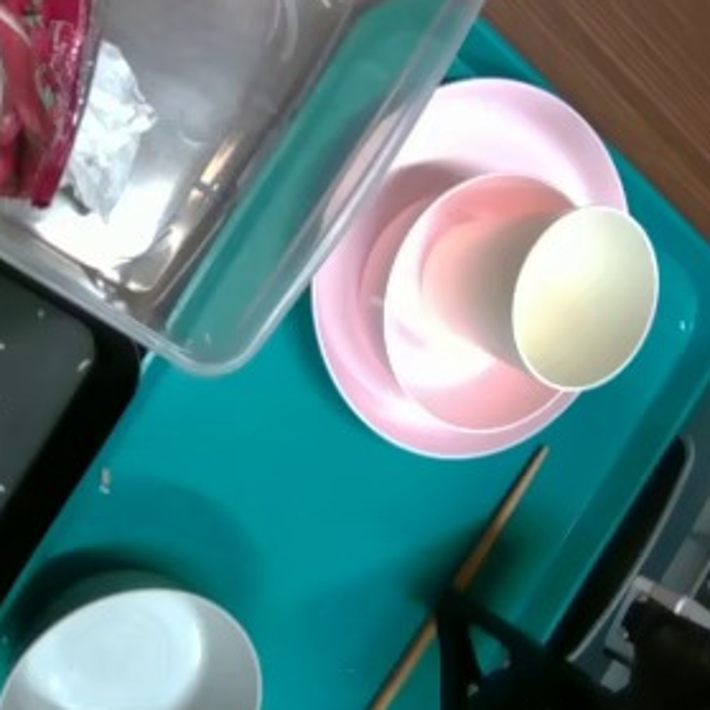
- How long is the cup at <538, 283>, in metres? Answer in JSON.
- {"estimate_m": 0.096}
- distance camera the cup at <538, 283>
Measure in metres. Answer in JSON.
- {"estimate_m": 0.335}
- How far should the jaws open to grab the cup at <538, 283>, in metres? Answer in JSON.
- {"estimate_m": 0.065}
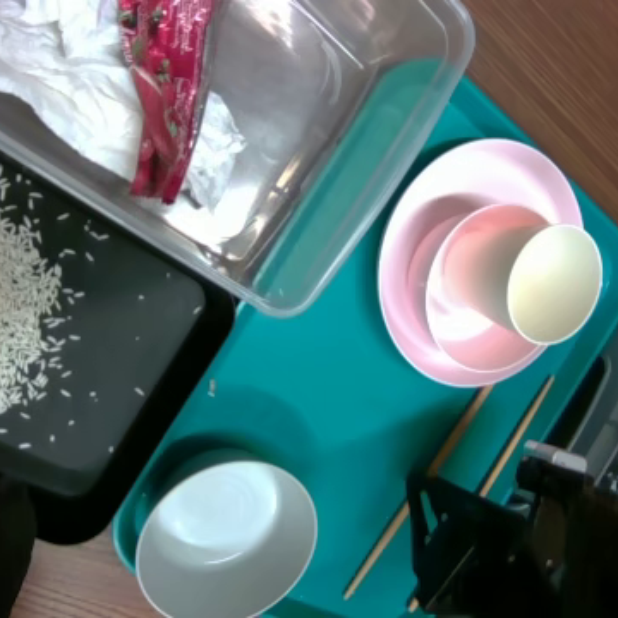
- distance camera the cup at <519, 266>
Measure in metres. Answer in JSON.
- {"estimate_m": 0.340}
